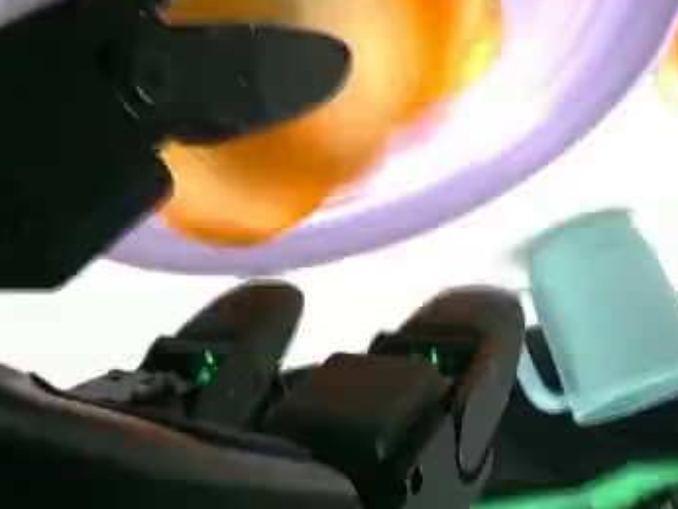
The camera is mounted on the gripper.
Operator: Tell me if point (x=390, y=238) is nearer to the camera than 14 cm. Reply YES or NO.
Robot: NO
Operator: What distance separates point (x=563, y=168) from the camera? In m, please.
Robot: Approximately 0.343 m.
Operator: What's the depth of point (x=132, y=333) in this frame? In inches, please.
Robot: Estimated at 14.8 in.
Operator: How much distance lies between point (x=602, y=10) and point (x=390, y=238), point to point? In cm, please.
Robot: Just about 11.1 cm.
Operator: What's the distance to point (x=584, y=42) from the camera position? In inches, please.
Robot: Maybe 9.7 in.
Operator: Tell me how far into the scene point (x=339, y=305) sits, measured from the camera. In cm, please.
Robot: Depth: 41.3 cm.
